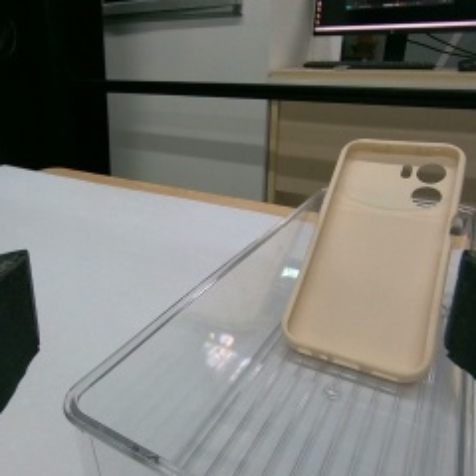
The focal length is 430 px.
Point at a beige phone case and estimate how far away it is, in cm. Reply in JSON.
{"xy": [379, 264], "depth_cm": 26.0}
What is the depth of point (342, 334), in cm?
24.2
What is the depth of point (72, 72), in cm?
153.7
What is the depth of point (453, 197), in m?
0.27
